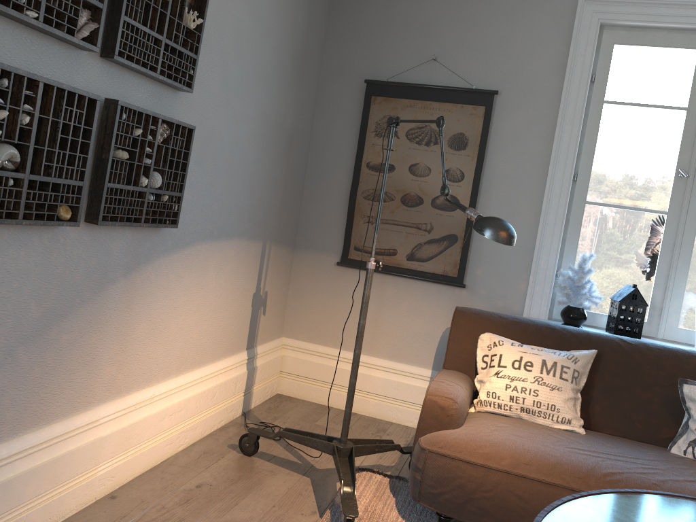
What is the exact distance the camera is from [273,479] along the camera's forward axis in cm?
264

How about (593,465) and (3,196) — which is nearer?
(3,196)

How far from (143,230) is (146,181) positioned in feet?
0.76

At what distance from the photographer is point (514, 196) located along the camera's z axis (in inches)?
135

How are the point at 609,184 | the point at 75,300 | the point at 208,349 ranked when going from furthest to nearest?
the point at 609,184 → the point at 208,349 → the point at 75,300

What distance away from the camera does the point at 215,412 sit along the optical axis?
3059 mm

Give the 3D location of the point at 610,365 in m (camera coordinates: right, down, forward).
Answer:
(1.18, 0.49, 2.72)

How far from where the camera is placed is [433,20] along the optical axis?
3.54 meters

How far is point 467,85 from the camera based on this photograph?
349 cm

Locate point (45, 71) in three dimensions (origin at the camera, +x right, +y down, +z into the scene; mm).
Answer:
(-877, -540, 1750)

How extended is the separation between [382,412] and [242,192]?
1.59m

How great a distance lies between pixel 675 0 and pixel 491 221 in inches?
81.1

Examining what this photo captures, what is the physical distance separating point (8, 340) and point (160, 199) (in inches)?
29.2

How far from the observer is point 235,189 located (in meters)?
2.95

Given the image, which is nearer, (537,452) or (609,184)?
(537,452)

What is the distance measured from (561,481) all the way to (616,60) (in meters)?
2.31

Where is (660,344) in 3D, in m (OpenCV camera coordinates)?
(1.42, 0.40, 2.74)

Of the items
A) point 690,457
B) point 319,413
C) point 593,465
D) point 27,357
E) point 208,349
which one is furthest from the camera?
point 319,413

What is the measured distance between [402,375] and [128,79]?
7.55 feet

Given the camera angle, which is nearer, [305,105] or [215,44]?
[215,44]

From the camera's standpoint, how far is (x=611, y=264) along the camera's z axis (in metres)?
3.33

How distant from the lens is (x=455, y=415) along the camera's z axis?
7.92 ft

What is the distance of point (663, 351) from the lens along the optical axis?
2.69 metres
